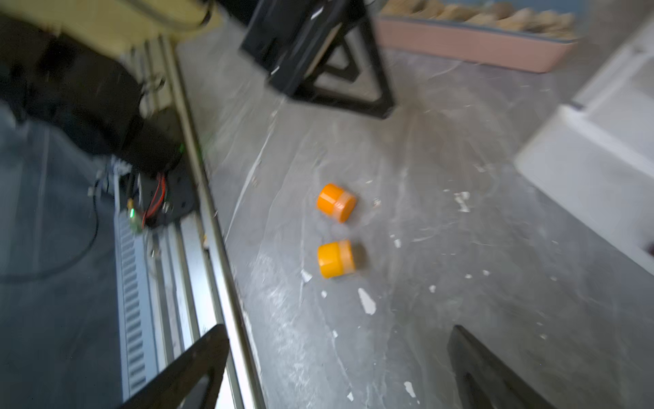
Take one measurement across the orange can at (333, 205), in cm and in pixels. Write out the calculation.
Physical size ~ 3.3 cm
Edge pixels: (328, 215), (343, 189)
Size in pixels = sqrt((343 - 328)**2 + (215 - 189)**2) = 30 px
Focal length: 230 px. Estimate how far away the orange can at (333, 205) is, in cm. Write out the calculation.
Distance from the camera = focal length * physical size / size in pixels = 230 * 3.3 / 30 = 25.3 cm
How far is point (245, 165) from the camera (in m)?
0.33
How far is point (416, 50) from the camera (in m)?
0.35
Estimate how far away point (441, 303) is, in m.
0.23
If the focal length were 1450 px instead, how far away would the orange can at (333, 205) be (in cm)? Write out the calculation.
Distance from the camera = focal length * physical size / size in pixels = 1450 * 3.3 / 30 = 159.5 cm
